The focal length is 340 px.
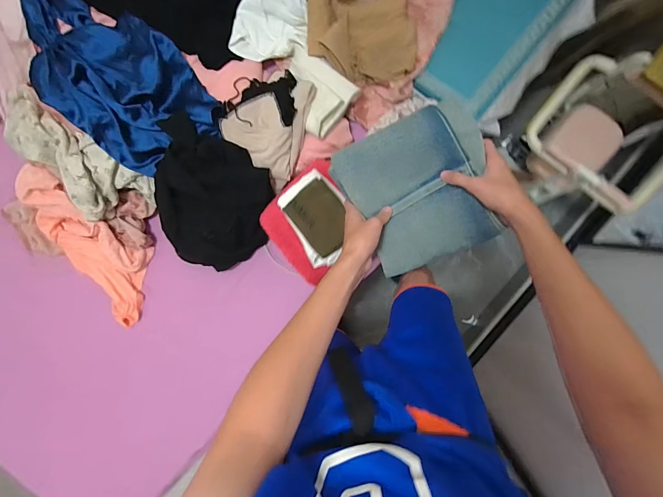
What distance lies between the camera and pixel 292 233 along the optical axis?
2.554 ft

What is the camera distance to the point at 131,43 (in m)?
0.73

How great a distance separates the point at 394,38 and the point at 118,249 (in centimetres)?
83.9

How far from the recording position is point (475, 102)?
29.99 inches

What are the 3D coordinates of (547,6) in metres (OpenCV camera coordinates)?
(0.472, -0.529, 0.723)

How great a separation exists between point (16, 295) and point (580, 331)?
1.17 metres

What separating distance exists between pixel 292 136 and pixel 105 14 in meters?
0.47

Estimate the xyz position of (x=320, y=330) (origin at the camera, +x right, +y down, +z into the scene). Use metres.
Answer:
(-0.013, 0.097, 0.415)

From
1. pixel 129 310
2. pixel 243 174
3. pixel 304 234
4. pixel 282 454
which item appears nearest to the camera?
pixel 282 454

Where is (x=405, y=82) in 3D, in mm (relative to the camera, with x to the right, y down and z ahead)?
(175, -392, 788)

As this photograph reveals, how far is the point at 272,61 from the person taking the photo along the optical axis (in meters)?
0.85

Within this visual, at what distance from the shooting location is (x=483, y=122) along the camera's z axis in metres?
0.80

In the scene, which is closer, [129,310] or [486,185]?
[486,185]

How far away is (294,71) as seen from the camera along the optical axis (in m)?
0.78

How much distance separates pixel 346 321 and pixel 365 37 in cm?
96.8

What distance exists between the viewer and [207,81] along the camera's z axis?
77.9cm

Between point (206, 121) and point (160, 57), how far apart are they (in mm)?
164

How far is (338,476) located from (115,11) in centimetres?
95.0

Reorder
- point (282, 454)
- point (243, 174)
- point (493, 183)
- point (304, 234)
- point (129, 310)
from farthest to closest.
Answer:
point (129, 310) > point (243, 174) > point (304, 234) > point (493, 183) > point (282, 454)

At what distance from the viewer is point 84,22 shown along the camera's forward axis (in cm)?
70.8

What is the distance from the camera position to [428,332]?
0.68 metres

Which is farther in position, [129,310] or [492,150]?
[129,310]

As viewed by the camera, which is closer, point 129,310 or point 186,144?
point 186,144
